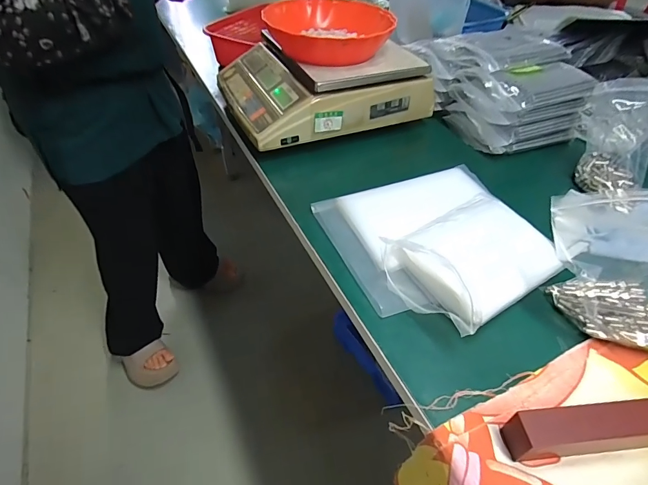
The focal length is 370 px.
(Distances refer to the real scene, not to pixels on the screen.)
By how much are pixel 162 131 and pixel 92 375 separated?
31.93 inches

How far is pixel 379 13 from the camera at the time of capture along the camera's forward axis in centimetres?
61.7

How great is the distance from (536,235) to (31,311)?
57.82 inches

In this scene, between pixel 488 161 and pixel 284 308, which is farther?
pixel 284 308

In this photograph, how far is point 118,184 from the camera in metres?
0.811

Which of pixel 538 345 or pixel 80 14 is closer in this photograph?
pixel 538 345

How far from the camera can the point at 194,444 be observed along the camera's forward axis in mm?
1026

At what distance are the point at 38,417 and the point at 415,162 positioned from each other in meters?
1.208

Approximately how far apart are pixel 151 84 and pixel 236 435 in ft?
2.938

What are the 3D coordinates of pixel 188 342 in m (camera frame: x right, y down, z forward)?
(-0.431, 0.319, 1.185)

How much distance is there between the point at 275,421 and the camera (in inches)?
41.02

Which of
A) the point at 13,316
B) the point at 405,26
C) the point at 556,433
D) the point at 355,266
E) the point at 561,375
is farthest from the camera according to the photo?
the point at 13,316

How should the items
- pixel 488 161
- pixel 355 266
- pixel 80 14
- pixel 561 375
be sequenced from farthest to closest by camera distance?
pixel 488 161 > pixel 80 14 > pixel 355 266 > pixel 561 375

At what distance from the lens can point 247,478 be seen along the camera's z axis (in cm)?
94.5

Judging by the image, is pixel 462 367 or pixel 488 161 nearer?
pixel 462 367

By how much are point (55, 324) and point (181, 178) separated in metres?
0.660

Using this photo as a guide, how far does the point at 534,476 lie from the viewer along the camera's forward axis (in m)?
0.281

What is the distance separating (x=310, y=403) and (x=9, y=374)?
878mm

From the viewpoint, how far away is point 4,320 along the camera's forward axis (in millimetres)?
1123

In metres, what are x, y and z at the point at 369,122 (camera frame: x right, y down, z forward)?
(0.074, -0.195, 0.607)

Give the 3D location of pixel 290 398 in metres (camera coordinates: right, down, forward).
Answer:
(-0.096, 0.453, 1.079)

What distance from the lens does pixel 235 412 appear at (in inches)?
41.59

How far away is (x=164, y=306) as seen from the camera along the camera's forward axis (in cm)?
128.5
